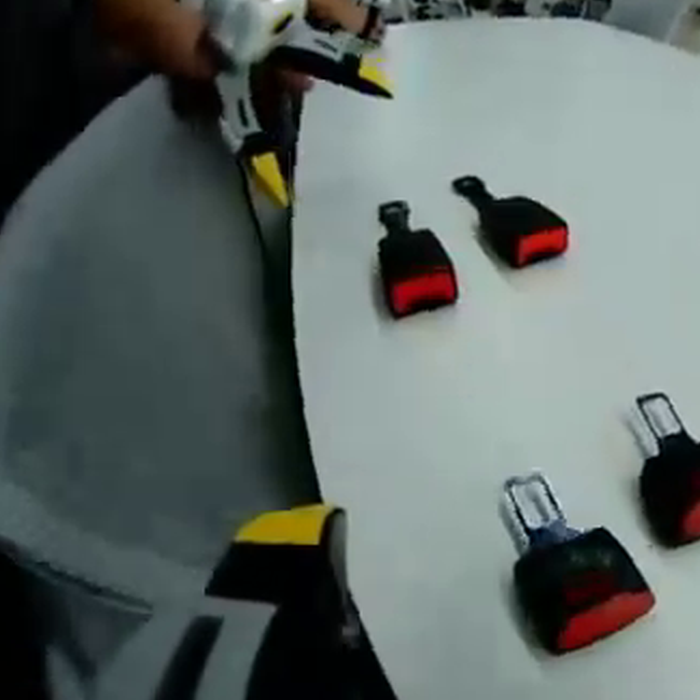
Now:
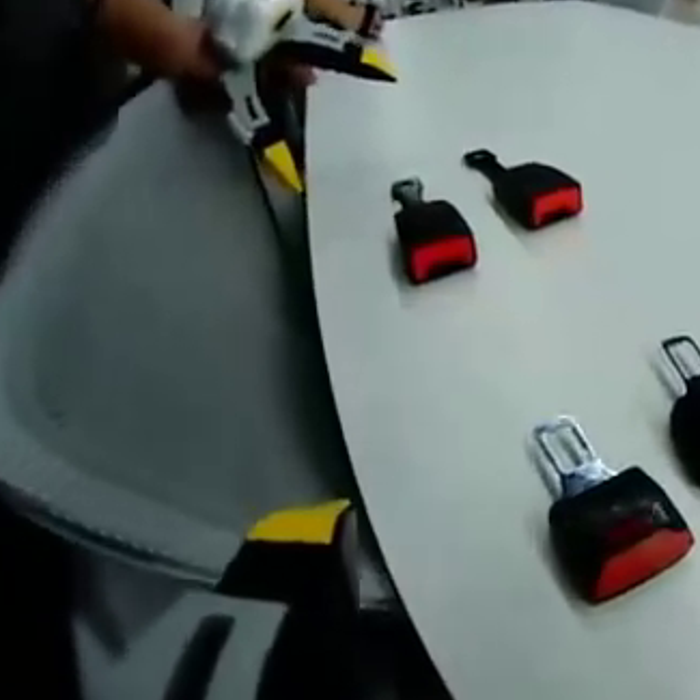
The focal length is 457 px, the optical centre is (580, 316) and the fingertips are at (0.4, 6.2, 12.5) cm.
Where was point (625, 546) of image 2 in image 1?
[588, 603]
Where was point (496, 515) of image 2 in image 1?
[464, 561]
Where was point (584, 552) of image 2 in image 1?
[548, 606]
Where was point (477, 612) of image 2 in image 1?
[443, 657]
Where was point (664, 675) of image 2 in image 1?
out of view
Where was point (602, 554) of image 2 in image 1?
[565, 609]
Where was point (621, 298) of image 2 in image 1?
[599, 346]
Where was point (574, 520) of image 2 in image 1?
[539, 574]
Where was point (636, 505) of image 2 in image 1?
[599, 564]
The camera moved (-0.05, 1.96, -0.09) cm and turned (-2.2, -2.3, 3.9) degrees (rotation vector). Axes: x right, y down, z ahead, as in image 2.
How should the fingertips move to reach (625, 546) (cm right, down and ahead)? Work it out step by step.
Same point in image 1: (588, 603)
Lens distortion: too large to triangulate
Depth by eye: about 16.6 cm
Right of the camera: about 1.8 cm
Down from the camera: about 9.2 cm
From the fingertips = (right, down, depth) - fingertips = (1.8, 9.2, 16.6) - (0.4, 6.2, 12.5) = (1.4, 3.0, 4.1) cm
Would the fingertips close on that exact spot? no
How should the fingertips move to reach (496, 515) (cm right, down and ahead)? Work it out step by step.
Same point in image 1: (464, 561)
Lens distortion: too large to triangulate
Depth by eye: about 19.5 cm
Right of the camera: about -3.9 cm
Down from the camera: about 9.2 cm
From the fingertips = (right, down, depth) - fingertips = (-3.9, 9.2, 19.5) - (0.4, 6.2, 12.5) = (-4.3, 3.0, 7.0) cm
Would the fingertips close on that exact spot? no
